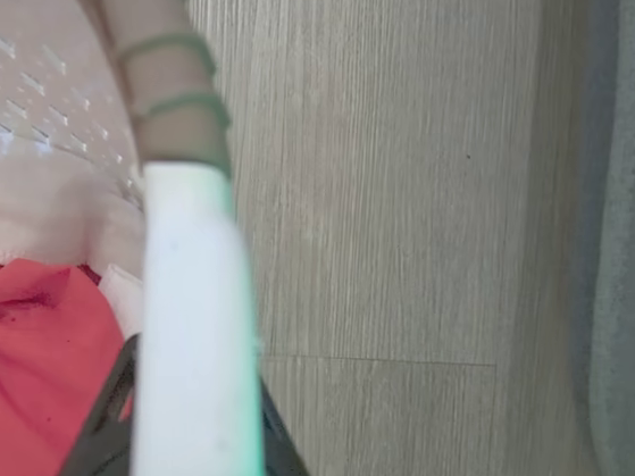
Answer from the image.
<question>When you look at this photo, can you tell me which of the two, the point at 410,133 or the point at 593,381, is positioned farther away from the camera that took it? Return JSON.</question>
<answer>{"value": "point at 410,133"}</answer>
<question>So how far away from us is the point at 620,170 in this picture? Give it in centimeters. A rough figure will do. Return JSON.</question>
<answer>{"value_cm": 21}</answer>
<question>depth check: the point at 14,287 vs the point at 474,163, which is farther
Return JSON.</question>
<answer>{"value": "point at 474,163"}</answer>
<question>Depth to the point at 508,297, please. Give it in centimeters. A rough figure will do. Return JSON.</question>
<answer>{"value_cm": 35}</answer>
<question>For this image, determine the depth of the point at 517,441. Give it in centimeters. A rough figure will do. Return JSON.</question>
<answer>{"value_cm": 35}</answer>
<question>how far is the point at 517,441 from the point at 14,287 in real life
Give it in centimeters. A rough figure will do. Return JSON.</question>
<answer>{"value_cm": 29}</answer>
